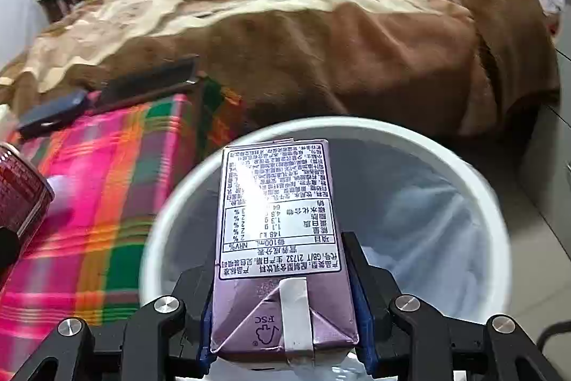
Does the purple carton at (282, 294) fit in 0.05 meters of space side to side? Yes.
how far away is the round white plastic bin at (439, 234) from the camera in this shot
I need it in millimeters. 232 millimeters.
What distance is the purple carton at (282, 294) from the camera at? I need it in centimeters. 7.6 centimeters.
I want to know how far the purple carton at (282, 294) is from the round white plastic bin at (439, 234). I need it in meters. 0.200 meters.
